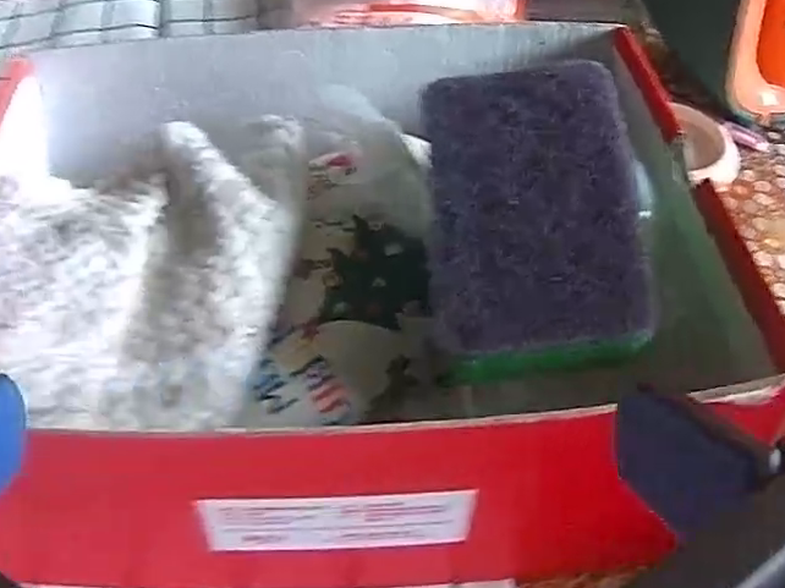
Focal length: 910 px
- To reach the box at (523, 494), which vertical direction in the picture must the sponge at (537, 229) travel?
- Down
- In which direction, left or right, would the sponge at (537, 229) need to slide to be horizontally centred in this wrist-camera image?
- Left
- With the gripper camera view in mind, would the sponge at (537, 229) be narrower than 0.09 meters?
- Yes
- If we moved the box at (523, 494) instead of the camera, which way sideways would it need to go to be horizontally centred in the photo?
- Left
